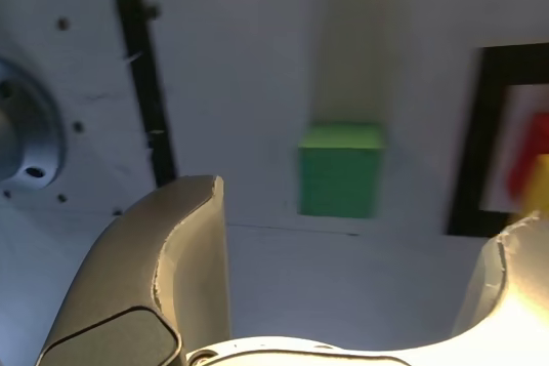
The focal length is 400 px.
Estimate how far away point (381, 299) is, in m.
0.28
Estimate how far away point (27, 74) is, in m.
0.28
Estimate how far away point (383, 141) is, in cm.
22.4
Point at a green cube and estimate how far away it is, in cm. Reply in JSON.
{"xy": [338, 153], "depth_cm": 19.5}
